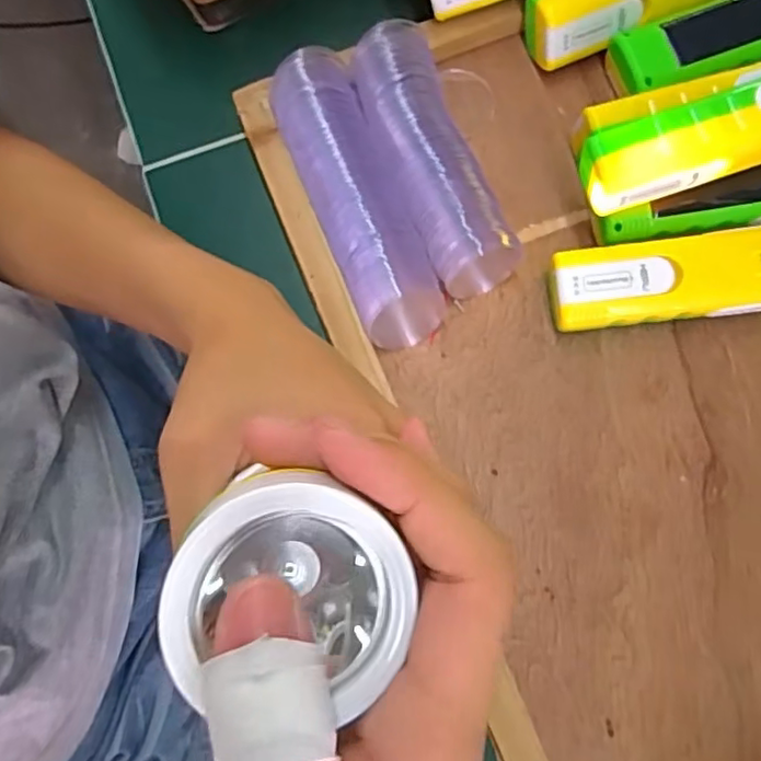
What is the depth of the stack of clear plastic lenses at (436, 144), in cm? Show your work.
Edges: (371, 27), (491, 290)
Actual size ~ 15.8 cm
Apparent size = sqrt((491 - 371)**2 + (290 - 27)**2) = 289 px
Focal length ~ 670 px
Depth = focal length * actual size / apparent size = 670 * 15.8 / 289 = 36.6 cm
